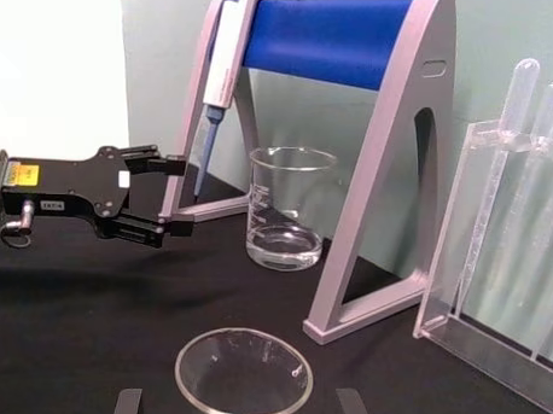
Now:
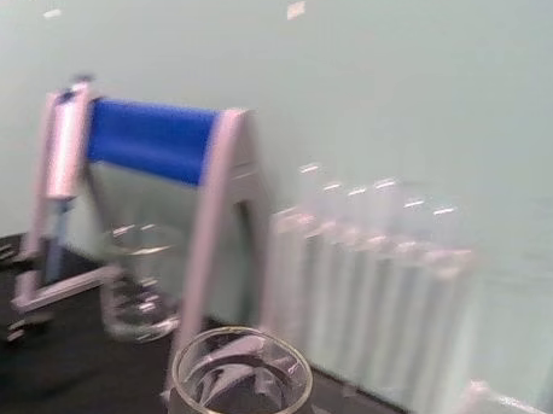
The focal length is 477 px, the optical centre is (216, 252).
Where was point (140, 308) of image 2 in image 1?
[284, 236]
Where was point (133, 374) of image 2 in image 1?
[270, 300]
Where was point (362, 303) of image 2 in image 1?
out of view
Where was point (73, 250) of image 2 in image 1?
[215, 178]
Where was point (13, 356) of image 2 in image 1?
[150, 265]
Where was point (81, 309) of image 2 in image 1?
[218, 233]
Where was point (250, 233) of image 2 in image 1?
[428, 154]
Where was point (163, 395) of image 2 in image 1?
[307, 323]
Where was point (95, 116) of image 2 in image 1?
[260, 17]
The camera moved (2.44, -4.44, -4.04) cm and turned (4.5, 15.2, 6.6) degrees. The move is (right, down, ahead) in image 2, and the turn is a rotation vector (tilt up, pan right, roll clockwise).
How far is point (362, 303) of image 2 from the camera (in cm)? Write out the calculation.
Match in image 1: out of view, so can't triangulate
Depth ≈ 46.0 cm
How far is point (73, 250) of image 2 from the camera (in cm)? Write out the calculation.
Match in image 1: (215, 178)
Lens distortion: small
With the camera's turn undone = (215, 178) rotated by (-4.5, -15.2, -6.6) degrees = (79, 222)
Parallax in y = 222 − 250 = -28 px
Pixels from centre = 222 − 252 = -30 px
Depth = (focal length × move down − pixels from centre × move ahead) ÷ parallax = (477 × (-4.44) − (-30) × (-4.04)) ÷ (-28) = (-2117.88 − 121.2) ÷ (-28) = -2239.08 ÷ (-28) = 80.0 cm
